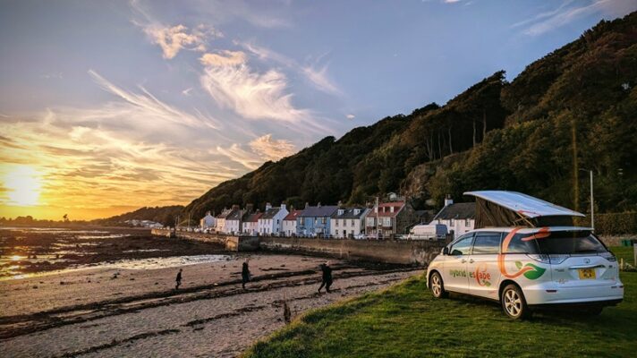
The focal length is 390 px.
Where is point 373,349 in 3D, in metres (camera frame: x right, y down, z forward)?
(1.05, 3.26, 7.39)

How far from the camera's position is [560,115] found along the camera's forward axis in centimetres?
5291

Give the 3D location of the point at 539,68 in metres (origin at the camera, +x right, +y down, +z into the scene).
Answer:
(40.11, -20.01, 70.06)

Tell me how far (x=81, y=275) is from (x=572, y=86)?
65901 millimetres

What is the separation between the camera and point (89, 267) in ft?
139

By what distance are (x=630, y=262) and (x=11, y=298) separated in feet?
116

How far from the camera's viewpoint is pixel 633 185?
40125mm

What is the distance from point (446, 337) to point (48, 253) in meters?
67.5

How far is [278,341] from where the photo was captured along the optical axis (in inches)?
344

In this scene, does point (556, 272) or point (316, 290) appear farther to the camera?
point (316, 290)

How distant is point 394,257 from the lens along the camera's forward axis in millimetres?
45688

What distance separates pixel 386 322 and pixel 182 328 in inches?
348

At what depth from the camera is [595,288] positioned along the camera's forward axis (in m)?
8.13

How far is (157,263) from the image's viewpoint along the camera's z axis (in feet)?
158

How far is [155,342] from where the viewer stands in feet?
42.3

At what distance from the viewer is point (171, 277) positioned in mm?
33500

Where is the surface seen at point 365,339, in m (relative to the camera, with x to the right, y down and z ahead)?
(0.98, 3.36, 8.10)

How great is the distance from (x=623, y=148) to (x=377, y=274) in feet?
112

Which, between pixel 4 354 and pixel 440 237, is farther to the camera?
pixel 440 237

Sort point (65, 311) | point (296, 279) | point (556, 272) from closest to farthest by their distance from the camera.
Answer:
point (556, 272), point (65, 311), point (296, 279)

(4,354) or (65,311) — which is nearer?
(4,354)

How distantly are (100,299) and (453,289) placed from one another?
69.8ft

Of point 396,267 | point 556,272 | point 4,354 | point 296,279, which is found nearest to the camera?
point 556,272
